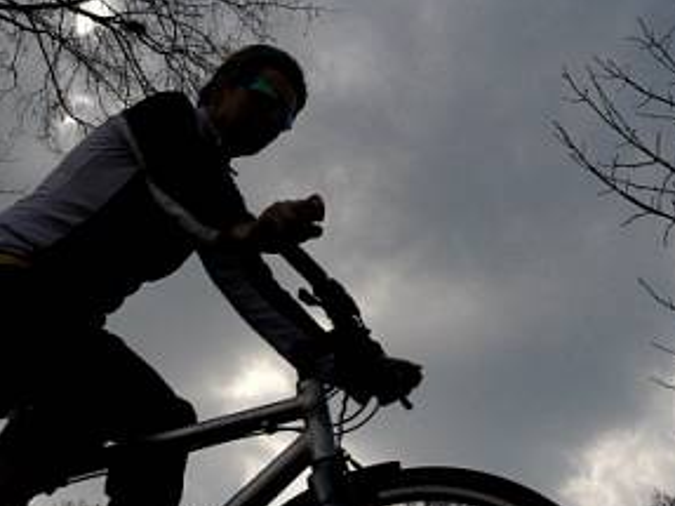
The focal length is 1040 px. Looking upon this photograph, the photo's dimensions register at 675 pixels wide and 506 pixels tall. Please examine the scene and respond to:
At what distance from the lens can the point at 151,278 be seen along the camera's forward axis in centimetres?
273

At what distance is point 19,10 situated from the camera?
293 inches

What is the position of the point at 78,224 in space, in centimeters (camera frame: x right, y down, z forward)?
(-63, -8, 259)

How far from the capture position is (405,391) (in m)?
2.35

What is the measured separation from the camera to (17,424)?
2.54 m

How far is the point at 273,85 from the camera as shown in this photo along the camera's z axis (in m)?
2.66

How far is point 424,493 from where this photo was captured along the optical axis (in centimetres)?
233

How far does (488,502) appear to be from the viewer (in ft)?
7.33

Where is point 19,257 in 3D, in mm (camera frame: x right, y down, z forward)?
(-769, 5, 2571)

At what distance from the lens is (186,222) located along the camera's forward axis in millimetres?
2412

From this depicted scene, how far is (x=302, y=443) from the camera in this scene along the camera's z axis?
2.41 meters
